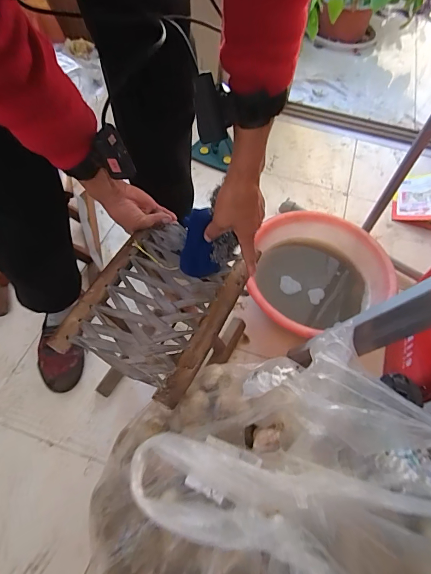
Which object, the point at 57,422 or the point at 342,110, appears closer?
the point at 57,422

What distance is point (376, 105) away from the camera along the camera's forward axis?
1.31 meters

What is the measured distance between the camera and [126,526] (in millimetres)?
388

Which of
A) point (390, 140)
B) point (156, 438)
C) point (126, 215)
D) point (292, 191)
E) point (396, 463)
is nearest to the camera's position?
point (156, 438)

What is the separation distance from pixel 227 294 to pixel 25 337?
1.592ft

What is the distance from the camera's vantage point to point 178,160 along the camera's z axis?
670mm

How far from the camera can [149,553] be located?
1.215 feet

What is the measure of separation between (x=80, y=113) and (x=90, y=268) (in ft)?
1.55

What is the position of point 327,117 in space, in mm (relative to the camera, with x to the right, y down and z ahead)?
(405, -612, 1287)

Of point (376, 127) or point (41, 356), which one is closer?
point (41, 356)

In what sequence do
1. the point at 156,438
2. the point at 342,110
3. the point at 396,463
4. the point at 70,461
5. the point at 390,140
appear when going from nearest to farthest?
the point at 156,438
the point at 396,463
the point at 70,461
the point at 390,140
the point at 342,110

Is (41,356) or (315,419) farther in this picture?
(41,356)

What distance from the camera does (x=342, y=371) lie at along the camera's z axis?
0.35 meters

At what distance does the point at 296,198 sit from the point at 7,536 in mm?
1005

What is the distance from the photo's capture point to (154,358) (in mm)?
497

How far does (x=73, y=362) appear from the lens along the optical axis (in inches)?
28.04

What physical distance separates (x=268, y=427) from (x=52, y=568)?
0.43m

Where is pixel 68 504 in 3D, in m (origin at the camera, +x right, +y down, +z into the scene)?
(-0.253, 0.373, 0.613)

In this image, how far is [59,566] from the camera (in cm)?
56.4

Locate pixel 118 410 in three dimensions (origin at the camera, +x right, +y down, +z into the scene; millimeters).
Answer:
(-189, 241, 695)

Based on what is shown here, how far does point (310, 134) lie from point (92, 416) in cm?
108.6

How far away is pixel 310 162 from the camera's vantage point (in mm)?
1128

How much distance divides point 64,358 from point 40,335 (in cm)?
9.2
